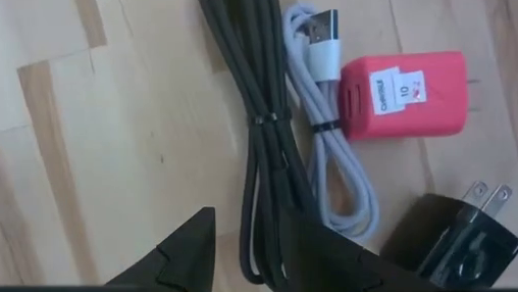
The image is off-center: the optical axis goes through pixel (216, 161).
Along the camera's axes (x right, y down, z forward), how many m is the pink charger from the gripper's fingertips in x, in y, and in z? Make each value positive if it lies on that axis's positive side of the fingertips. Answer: (0.060, -0.046, 0.015)
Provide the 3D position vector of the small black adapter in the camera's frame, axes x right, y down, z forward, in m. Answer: (0.092, 0.032, 0.129)
